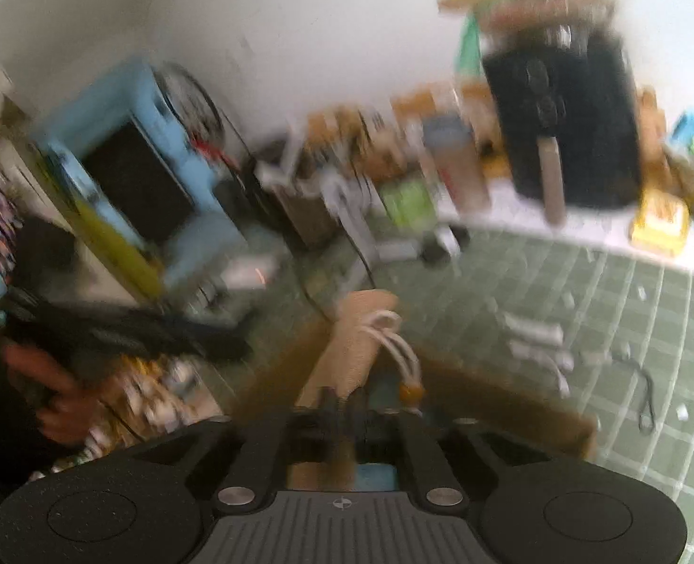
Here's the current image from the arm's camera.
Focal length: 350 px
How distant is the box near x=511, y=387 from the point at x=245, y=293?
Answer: I get 27.4 in.
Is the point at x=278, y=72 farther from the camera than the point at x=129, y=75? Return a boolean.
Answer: False
